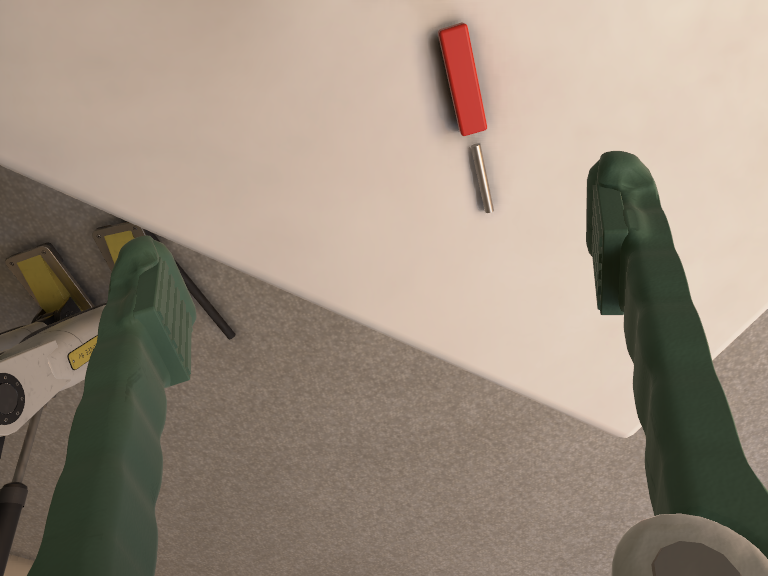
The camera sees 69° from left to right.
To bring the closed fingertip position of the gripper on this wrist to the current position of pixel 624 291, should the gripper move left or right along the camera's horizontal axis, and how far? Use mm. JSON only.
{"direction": "right", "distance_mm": 60}

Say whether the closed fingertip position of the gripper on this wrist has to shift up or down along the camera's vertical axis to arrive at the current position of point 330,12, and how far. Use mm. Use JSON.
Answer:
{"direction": "up", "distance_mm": 138}

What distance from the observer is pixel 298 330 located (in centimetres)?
130.3

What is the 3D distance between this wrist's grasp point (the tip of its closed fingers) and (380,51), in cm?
19.0

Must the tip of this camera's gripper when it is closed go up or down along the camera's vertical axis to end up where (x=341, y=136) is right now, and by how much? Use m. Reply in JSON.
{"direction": "up", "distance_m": 0.079}

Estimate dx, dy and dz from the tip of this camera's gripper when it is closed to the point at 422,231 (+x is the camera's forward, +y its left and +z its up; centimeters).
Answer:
(20.6, -2.8, 2.3)

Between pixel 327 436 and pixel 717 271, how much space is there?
3.979ft

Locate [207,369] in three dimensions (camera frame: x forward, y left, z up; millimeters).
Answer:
(1359, 425, -196)

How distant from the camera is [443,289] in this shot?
0.406m

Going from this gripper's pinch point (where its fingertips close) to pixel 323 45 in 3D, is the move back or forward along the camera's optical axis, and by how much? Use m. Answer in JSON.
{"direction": "forward", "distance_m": 0.145}

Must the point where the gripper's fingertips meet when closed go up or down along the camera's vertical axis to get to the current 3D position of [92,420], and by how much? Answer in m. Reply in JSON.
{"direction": "down", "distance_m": 0.041}

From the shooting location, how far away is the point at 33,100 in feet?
1.101

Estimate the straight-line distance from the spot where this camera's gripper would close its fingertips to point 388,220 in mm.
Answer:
204

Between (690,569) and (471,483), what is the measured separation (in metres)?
1.613

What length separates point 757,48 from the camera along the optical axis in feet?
1.065

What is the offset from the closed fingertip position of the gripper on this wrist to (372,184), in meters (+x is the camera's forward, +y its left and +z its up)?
(0.189, 0.006, 0.052)

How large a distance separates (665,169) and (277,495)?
148.2 cm

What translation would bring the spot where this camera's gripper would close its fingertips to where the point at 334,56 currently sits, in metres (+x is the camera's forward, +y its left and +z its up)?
(0.148, 0.027, 0.118)

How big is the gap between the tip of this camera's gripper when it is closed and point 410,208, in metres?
0.202

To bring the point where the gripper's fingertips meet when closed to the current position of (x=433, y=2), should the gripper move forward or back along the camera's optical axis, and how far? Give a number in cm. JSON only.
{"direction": "forward", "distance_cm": 13.5}
